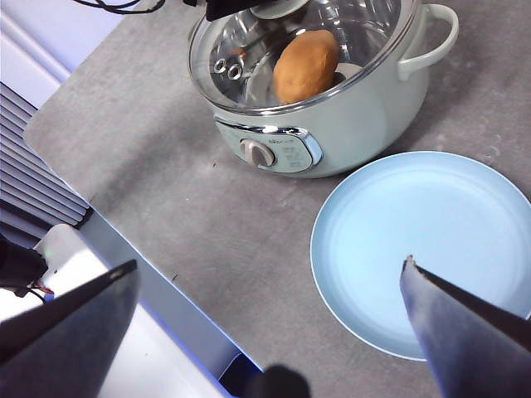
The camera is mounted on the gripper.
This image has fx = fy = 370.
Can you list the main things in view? There is a light blue plate, a pale electric pot with a dial, an orange-brown rounded item, a grey countertop and dark gripper fingers.
From the gripper's perspective, how far above or below its aim is the potato at (x=306, y=65)? No need to be exact. up by 6 centimeters
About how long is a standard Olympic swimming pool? An Olympic swimming pool is 50 metres long.
Determine whether the potato at (x=306, y=65) is positioned to the right of the gripper in the frame. Return a boolean. true
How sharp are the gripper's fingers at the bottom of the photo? Blurry and out of focus
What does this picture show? A robot's gripper is over a grey countertop that holds a light blue plate and an electric cooking pot with an orange-brown, rounded item in it.
